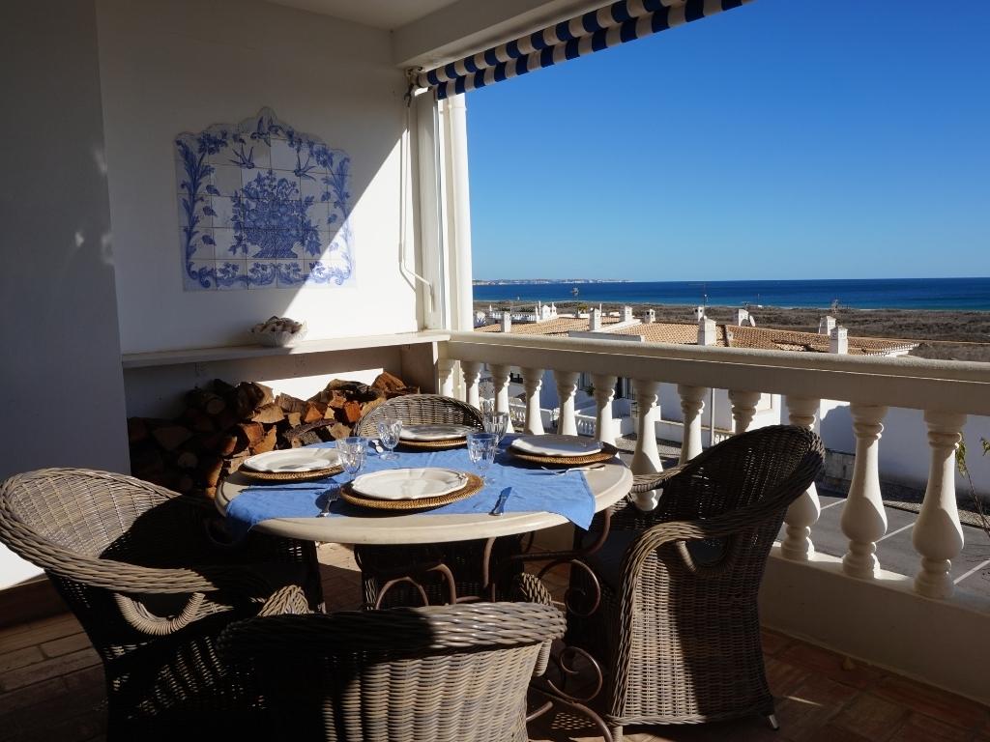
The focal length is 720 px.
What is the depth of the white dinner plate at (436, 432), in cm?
218.9
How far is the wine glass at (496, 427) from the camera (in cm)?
188.4
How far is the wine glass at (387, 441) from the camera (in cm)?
193.8
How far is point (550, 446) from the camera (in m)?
1.997
